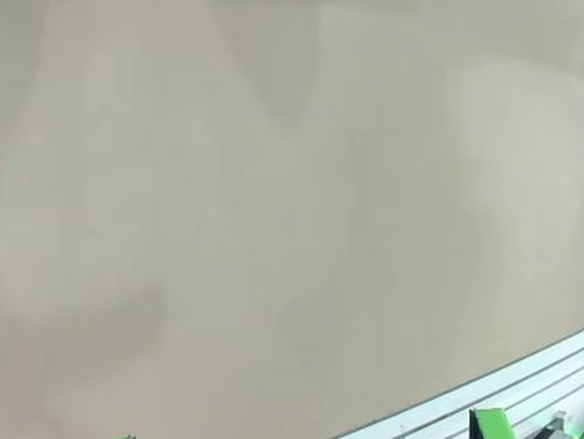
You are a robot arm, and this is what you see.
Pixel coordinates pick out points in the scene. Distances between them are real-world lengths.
need distance the spot at 386,12 to the spot at 496,130
Answer:
Around 143 millimeters
Tell me how far into the scene the spot at 13,90 sits, measured from the camera.
Answer:
Around 291 millimeters
Is the spot at 496,130 more distant from the camera than 220 millimeters?
Answer:
Yes
Does the spot at 306,115 sit beyond the 300 millimeters mark from the camera?
Answer:
Yes
What's the z-distance of the spot at 350,69 from the camera?
Answer:
Around 403 millimeters
